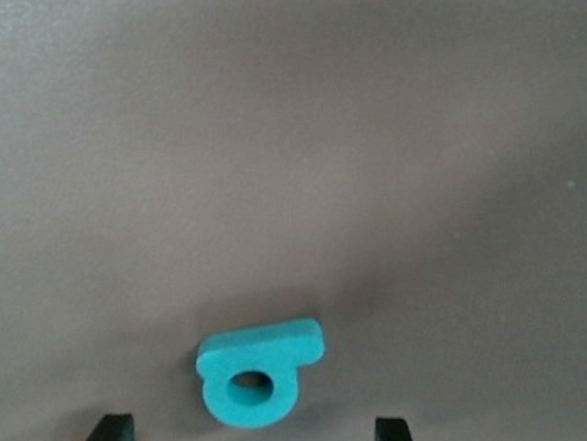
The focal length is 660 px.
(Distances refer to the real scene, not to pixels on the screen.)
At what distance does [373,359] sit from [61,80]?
10.2 cm

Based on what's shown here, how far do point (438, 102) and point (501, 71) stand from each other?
16 millimetres

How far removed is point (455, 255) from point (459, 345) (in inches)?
1.01

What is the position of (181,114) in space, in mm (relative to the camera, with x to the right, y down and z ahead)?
(-25, -24, 148)

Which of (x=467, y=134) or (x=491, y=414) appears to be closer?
(x=467, y=134)

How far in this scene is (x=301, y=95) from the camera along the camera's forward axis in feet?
0.484

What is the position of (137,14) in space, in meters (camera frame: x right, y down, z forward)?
(-0.033, -0.044, 0.140)

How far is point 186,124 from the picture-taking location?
0.149m

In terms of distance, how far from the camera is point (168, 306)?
0.537 feet

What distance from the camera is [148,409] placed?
0.568 ft

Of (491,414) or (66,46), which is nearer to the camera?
(66,46)

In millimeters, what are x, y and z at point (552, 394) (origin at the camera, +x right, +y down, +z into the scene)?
(71, 48, 178)

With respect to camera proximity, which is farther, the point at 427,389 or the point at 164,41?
the point at 427,389

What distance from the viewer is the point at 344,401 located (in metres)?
0.176

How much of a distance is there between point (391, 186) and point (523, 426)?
8.1 cm

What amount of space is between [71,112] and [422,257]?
0.090 metres

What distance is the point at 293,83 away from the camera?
0.481 feet

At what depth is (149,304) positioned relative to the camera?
0.163 m

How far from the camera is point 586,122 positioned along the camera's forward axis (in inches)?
6.02

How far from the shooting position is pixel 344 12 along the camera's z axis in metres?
0.142
